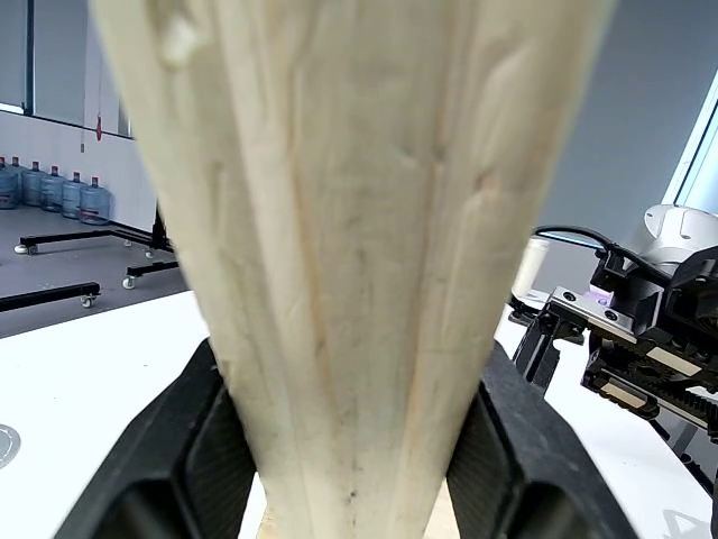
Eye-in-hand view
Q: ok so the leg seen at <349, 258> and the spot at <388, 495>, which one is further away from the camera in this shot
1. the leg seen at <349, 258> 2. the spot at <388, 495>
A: 2. the spot at <388, 495>
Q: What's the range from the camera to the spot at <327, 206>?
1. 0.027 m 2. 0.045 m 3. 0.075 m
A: 2. 0.045 m
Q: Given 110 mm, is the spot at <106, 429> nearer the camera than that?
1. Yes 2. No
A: 2. No
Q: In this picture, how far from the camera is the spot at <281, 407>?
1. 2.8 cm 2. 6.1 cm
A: 2. 6.1 cm
